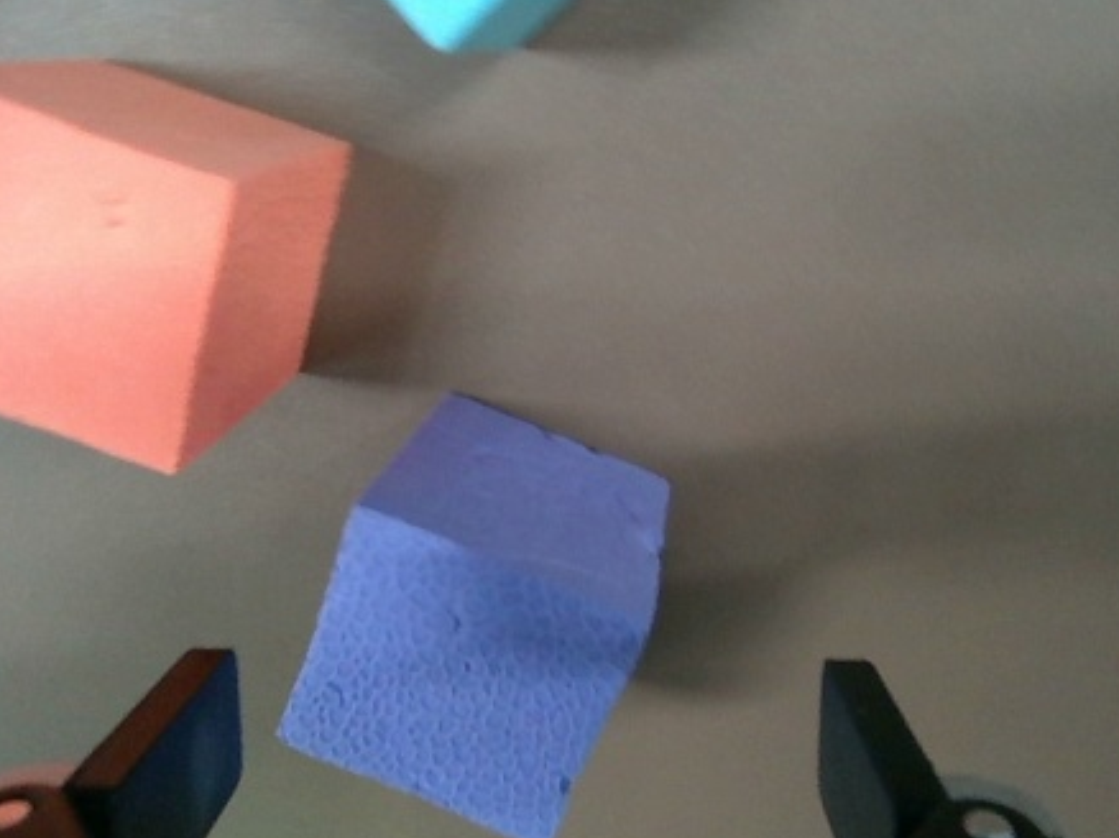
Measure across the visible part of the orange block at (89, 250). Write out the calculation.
True size: about 7.6 cm
Edge pixels: (32, 424), (148, 77)
Apparent size = sqrt((148 - 32)^2 + (424 - 77)^2) = 366 px
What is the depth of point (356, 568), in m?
0.185
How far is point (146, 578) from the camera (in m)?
0.263
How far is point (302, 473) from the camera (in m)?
0.247
